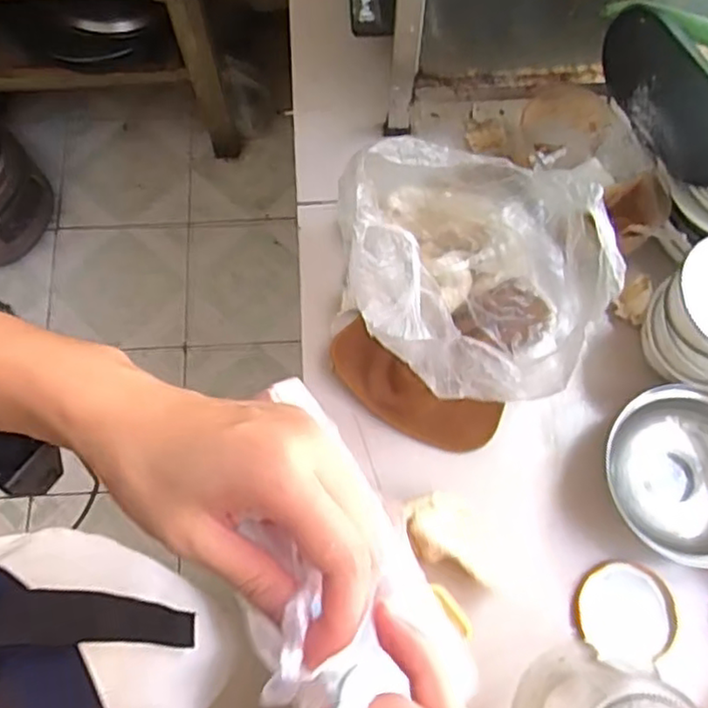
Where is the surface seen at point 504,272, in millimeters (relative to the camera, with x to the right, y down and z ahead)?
(142, -77, 621)

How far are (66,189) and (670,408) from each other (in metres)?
1.295

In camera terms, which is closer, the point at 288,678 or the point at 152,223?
the point at 288,678

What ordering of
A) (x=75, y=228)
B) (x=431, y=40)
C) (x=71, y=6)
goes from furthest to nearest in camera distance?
(x=75, y=228), (x=71, y=6), (x=431, y=40)

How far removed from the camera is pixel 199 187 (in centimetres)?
143.8

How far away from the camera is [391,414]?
61.2 cm

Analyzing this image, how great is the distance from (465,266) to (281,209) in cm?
85.8

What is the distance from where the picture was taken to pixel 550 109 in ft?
2.057

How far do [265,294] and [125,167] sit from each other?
448 millimetres

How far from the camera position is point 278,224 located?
4.613 feet

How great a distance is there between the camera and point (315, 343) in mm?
632

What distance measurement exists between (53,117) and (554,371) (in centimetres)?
139.9

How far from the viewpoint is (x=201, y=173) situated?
144.7cm

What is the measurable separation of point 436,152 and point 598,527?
352 millimetres

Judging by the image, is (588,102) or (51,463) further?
(588,102)

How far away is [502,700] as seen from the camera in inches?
21.71

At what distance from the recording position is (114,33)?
1126 mm

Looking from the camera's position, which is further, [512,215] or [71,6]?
[71,6]

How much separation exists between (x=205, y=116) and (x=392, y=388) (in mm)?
942

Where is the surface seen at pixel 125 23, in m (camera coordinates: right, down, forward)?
(-0.388, -0.562, 1.115)

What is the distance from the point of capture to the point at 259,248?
1.389m

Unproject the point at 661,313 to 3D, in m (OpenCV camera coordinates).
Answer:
(0.271, -0.035, 0.578)

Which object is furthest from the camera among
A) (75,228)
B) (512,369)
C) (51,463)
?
(75,228)
